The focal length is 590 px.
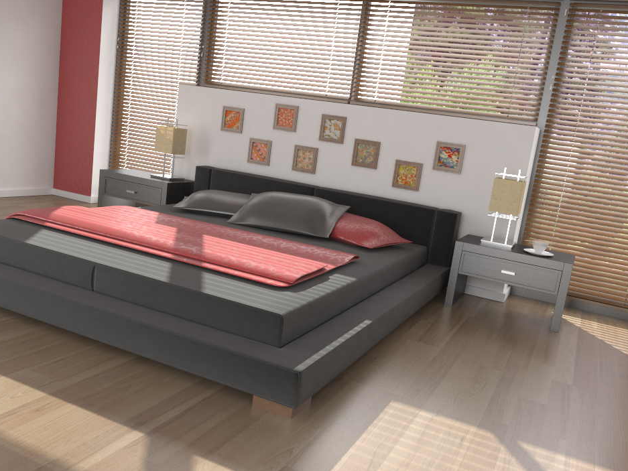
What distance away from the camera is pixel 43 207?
17.2ft

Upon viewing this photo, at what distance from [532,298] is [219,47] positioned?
334cm

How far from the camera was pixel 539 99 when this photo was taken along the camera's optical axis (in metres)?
4.10

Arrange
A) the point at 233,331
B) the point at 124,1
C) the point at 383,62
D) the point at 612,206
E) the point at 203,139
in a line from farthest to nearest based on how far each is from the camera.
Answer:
the point at 124,1, the point at 203,139, the point at 383,62, the point at 612,206, the point at 233,331

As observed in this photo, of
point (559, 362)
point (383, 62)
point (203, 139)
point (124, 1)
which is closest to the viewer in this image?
point (559, 362)

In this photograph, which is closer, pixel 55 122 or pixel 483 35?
pixel 483 35

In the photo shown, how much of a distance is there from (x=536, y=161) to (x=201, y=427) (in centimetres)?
319

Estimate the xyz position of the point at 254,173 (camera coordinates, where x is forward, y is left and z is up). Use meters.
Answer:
(4.82, 0.48, 0.50)

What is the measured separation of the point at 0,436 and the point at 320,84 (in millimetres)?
3740

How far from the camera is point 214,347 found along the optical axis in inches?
84.6

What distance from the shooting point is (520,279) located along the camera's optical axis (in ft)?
11.8

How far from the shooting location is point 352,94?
185 inches

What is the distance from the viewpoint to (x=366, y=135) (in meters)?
4.38

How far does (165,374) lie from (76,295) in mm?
535

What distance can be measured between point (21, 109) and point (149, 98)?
1.15 metres

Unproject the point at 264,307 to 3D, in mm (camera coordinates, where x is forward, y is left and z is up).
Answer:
(2251, 188, -274)

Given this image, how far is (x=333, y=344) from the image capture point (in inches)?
91.0

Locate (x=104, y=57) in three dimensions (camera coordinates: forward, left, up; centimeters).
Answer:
(557, 194, 165)

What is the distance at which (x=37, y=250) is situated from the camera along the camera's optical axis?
2699 millimetres

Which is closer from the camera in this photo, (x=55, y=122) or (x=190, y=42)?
(x=190, y=42)

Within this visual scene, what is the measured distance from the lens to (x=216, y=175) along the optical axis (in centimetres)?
476

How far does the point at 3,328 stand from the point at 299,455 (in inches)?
57.5

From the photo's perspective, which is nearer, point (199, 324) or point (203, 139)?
point (199, 324)
